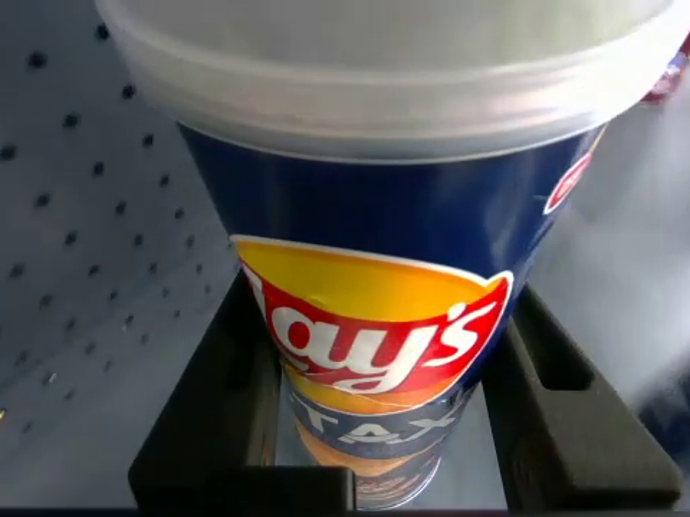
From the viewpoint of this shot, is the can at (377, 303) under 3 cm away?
no
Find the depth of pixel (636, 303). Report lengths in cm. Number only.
31.7
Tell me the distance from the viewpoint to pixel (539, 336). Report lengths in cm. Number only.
8.9
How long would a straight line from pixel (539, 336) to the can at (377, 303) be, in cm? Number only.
4.2
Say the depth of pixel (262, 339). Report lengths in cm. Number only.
8.8
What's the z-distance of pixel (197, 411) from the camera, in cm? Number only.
7.3
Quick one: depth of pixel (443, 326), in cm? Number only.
6.9
